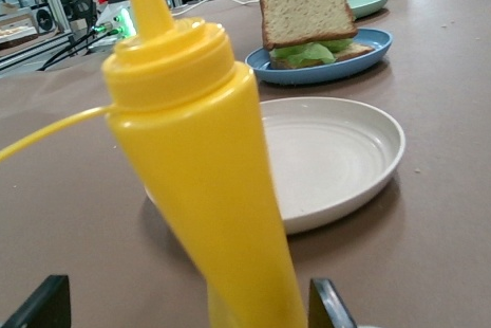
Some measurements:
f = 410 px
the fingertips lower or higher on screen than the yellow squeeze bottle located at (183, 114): Lower.
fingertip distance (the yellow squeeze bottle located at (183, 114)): 8.4 cm.
